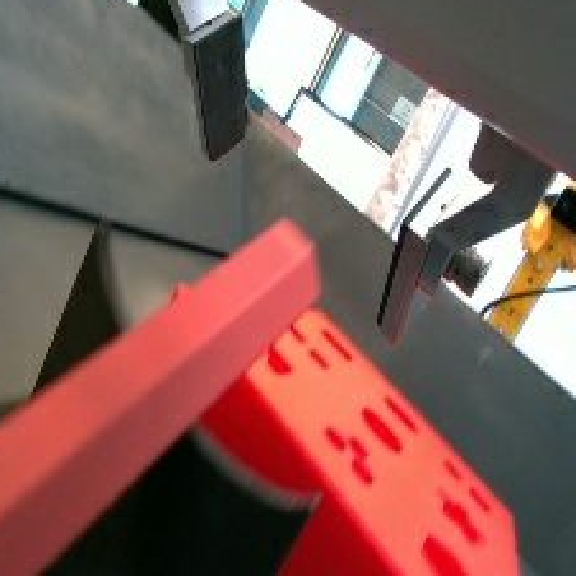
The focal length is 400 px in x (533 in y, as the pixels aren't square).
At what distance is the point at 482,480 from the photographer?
0.47m

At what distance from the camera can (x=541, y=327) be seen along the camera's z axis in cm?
322.7

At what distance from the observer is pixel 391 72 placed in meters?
4.40

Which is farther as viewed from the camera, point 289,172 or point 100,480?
point 289,172

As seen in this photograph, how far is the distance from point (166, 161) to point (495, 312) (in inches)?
18.02

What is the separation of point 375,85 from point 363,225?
4.29 metres

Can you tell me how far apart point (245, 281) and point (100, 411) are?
58 millimetres

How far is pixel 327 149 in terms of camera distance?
2.64 metres

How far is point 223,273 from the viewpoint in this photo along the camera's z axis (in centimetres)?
14.3

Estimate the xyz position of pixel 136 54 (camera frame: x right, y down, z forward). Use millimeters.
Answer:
(-170, -197, 443)

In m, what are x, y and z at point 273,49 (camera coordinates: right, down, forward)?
(-0.169, -2.152, 4.781)

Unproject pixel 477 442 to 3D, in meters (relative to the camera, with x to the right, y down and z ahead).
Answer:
(0.231, 0.141, 0.482)

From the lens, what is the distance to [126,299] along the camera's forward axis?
305mm

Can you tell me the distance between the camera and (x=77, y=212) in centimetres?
34.9

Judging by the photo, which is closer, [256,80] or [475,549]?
[475,549]

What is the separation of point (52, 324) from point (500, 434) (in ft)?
1.57

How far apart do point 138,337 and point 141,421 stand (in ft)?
0.07

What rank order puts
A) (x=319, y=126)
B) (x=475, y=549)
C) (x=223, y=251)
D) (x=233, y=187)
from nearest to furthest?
(x=475, y=549), (x=223, y=251), (x=233, y=187), (x=319, y=126)

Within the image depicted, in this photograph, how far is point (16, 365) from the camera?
0.631 ft

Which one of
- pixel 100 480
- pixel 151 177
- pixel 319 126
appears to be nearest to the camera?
pixel 100 480

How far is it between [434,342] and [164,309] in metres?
0.46

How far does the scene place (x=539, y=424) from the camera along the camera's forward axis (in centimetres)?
46.6

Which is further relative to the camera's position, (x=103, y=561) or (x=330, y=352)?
(x=330, y=352)
